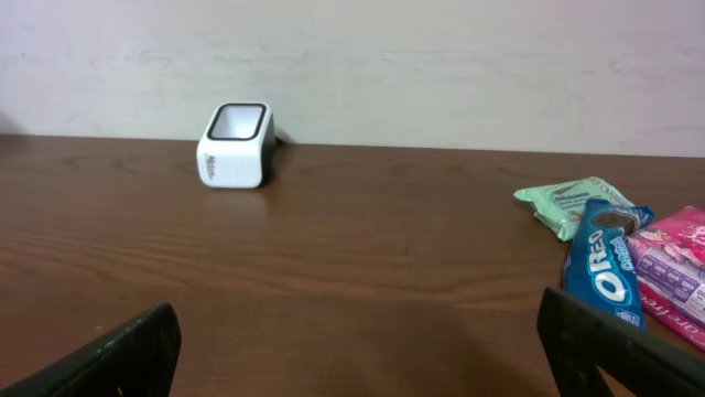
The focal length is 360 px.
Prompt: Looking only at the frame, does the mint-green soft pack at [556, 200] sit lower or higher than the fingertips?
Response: Higher.

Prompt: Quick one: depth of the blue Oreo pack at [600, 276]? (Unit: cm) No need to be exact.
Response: 30 centimetres.

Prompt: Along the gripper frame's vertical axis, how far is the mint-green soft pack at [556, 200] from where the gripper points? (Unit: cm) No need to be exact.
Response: 10 centimetres down.

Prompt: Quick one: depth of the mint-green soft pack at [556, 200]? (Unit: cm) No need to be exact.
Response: 41 centimetres.

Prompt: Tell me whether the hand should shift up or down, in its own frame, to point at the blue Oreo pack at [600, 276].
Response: Down.

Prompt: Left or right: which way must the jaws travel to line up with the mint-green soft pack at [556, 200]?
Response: Right.

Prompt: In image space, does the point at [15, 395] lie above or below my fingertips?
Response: Below.

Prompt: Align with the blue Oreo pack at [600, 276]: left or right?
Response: Right.

